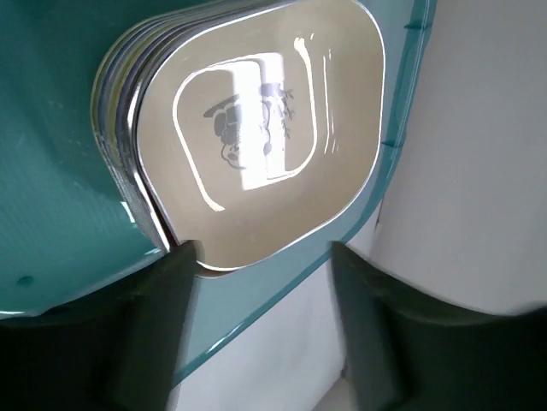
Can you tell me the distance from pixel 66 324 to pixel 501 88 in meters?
0.50

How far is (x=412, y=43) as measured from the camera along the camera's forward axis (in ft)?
0.86

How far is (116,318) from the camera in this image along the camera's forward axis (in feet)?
0.24

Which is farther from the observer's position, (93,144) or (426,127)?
(426,127)

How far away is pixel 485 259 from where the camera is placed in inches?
20.37

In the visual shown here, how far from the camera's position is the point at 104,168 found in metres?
0.20

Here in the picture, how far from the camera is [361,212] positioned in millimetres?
325

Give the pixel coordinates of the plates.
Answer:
(265,137)

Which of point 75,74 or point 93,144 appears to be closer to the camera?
point 75,74

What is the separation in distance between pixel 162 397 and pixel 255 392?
1.612 feet

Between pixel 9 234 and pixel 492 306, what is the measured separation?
637mm

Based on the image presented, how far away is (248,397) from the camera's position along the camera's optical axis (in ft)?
1.71

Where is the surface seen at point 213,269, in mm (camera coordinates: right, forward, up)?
(-39, 207, -36)

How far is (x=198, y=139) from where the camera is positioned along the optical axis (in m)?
0.21

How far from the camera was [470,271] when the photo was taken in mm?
546

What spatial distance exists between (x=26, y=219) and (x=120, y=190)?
0.169 ft

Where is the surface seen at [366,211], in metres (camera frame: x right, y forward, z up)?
(0.088, 0.326, -0.002)

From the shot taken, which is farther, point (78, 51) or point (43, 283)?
point (43, 283)
